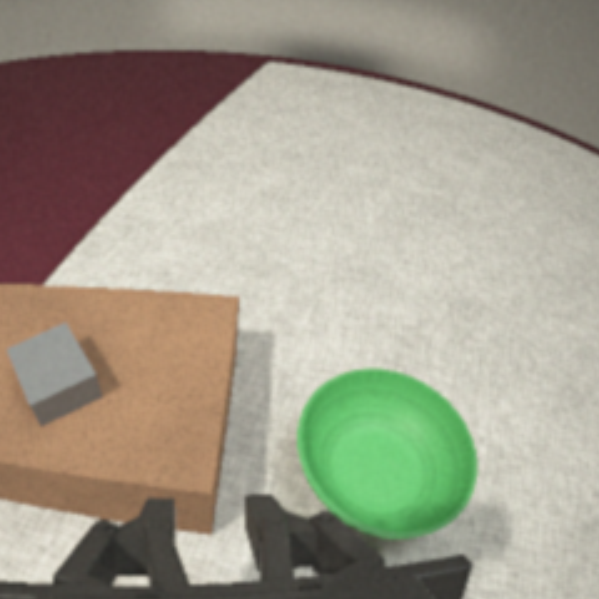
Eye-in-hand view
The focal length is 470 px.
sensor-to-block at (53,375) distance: 19.4 cm
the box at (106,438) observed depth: 19.4 cm
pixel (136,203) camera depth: 45.5 cm
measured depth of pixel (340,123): 70.2 cm
